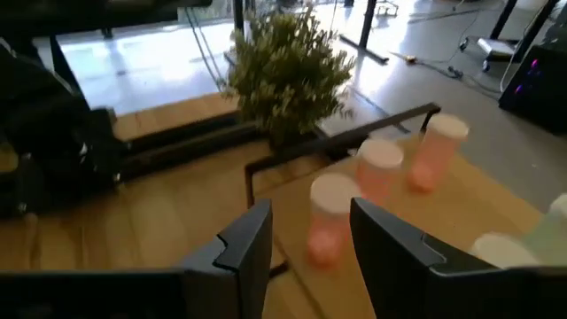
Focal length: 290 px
**Tell me whether the white cap at (335, 189) is left or right of the end effector.**
Right

**What translation, sideways and vertical only, points the jaws at the pink bottle at (447, 128)? (in cm)**
10.0 centimeters right, then 0.6 centimeters up

**What is the projected distance from the fingertips to the pink bottle at (447, 128) along the approach direction? (in cm)**
9.8 centimeters

**Project the fingertip-to-white cap at (335, 189) vector onto the approach axis: how long is it? (in cm)**
4.2 centimeters

